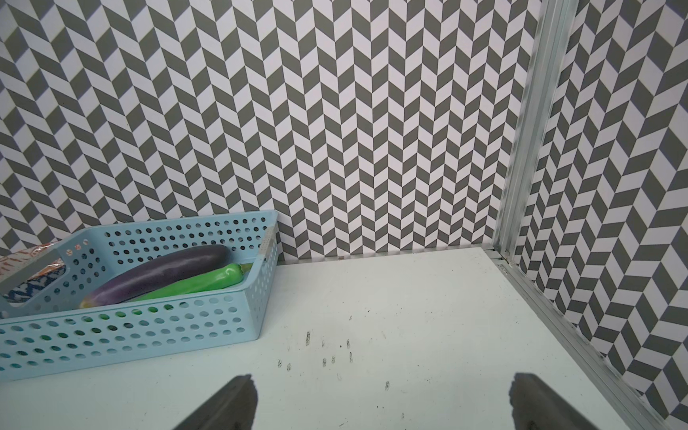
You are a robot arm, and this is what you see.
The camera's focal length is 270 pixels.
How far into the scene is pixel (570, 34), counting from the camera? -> 37.6 cm.
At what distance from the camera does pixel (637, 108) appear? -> 28.4 cm.
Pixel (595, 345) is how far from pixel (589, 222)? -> 16.1 cm.
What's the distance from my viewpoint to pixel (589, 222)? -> 34.8 cm.
